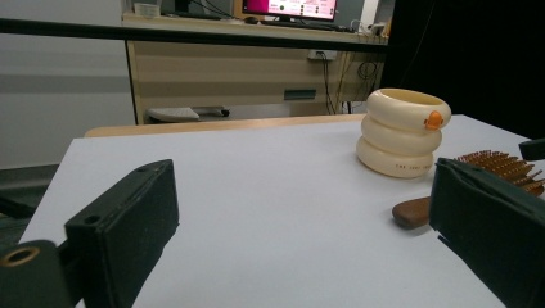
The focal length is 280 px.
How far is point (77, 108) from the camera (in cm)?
121.7
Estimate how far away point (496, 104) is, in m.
0.959
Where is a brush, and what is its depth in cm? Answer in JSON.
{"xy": [495, 162], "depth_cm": 33.0}
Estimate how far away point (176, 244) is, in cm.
23.1
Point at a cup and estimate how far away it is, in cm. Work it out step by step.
Location: (401, 132)
Edge pixels: (361, 123), (439, 142)
Size in pixels = √((439 - 361)² + (142 - 123)²) = 80 px
Physical size ≈ 9.8 cm
Distance from the camera = focal length · physical size / size in pixels = 280 · 9.8 / 80 = 34.3 cm
